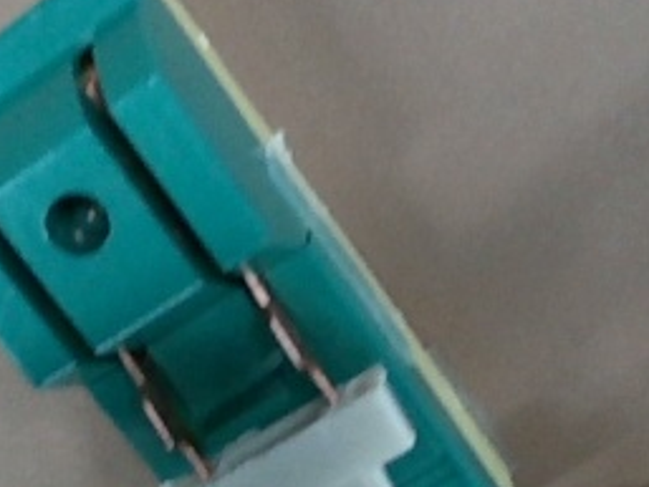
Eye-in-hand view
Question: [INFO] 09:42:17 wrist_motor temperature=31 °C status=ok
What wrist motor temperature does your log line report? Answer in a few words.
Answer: 31 °C

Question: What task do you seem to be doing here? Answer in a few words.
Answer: Unclear, perhaps inspecting a plastic device

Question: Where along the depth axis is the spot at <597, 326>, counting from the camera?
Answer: 7.1 inches.

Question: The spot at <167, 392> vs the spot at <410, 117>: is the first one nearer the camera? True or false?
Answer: True.

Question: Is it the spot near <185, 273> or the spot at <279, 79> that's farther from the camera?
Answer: The spot at <279, 79>.

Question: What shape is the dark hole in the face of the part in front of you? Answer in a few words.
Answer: Round

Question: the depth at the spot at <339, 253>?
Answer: 6.3 inches.

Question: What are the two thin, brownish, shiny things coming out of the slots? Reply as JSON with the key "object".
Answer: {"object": "metal strips"}

